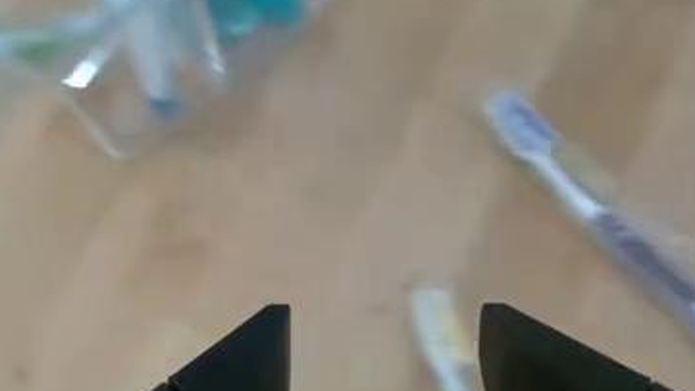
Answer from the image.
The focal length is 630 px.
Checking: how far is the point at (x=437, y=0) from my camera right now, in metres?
0.295 metres.

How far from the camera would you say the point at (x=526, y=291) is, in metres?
0.250 metres.

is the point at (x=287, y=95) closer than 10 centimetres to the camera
No.

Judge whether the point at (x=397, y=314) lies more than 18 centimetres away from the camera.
Yes.

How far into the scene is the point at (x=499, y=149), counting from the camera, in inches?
10.6 inches.

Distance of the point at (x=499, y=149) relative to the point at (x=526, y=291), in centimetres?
6.2 centimetres.

